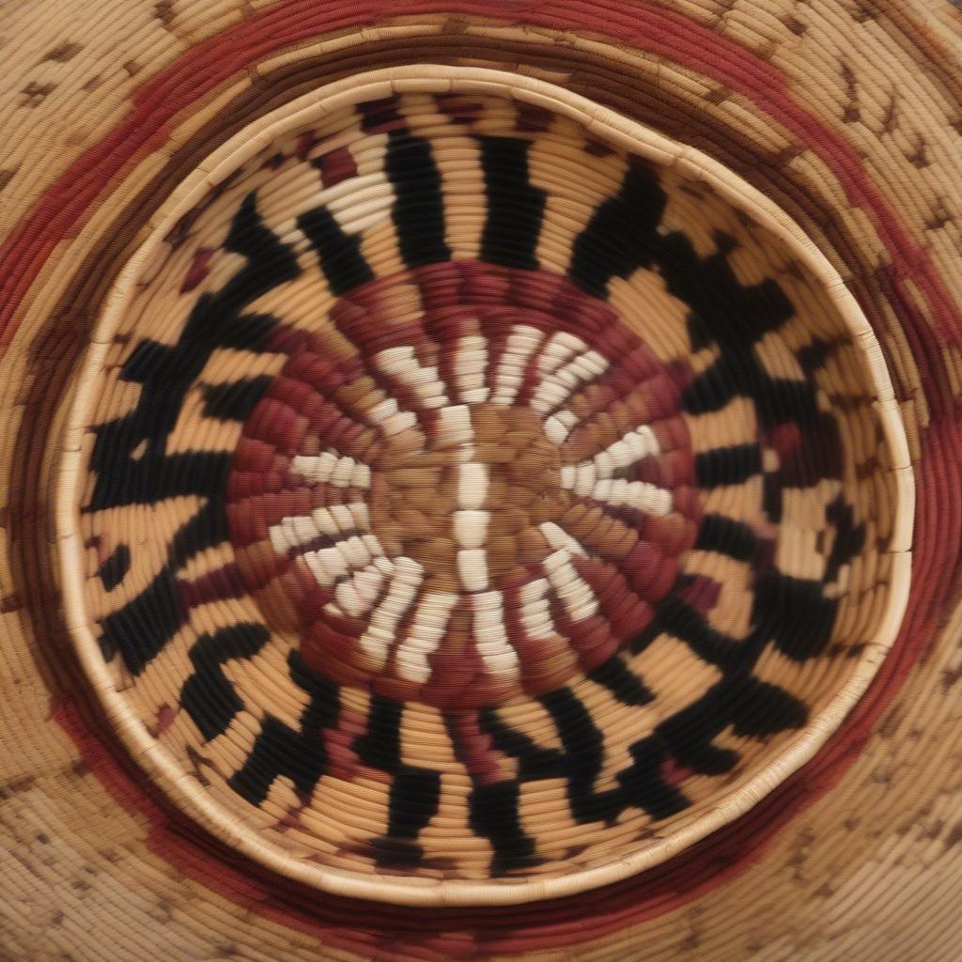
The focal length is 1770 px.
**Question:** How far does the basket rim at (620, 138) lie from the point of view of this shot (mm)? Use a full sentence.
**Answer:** The range from the camera to the basket rim at (620, 138) is 629 millimetres.

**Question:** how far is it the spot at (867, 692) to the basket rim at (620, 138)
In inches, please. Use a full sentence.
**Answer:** The spot at (867, 692) and the basket rim at (620, 138) are 8.9 inches apart.

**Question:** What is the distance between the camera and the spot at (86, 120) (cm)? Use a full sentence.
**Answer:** The camera is separated from the spot at (86, 120) by 62.8 centimetres.

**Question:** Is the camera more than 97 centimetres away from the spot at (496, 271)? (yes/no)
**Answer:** no

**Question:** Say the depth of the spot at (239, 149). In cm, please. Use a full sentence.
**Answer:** The spot at (239, 149) is at a depth of 61.7 centimetres.

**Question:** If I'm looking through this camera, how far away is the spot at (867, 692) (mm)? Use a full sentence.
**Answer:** The range from the camera to the spot at (867, 692) is 668 millimetres.

